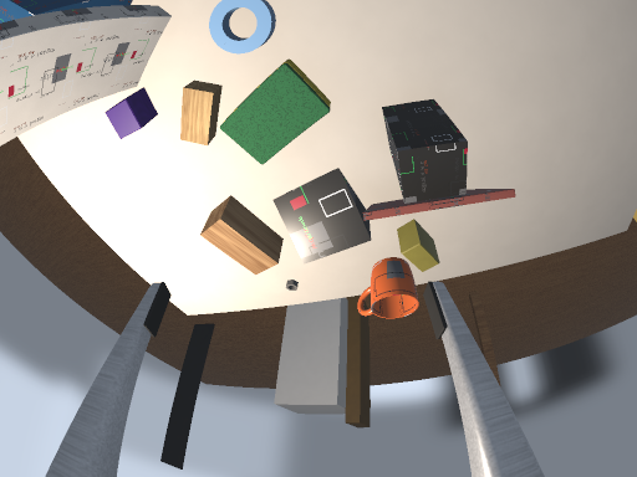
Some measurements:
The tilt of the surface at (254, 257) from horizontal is 0°.
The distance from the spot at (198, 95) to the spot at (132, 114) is 7.8 cm.
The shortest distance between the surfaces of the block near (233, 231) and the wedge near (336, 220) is 3.2 cm.
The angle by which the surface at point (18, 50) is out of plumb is 14°.
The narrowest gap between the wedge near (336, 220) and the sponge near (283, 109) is 5.7 cm.
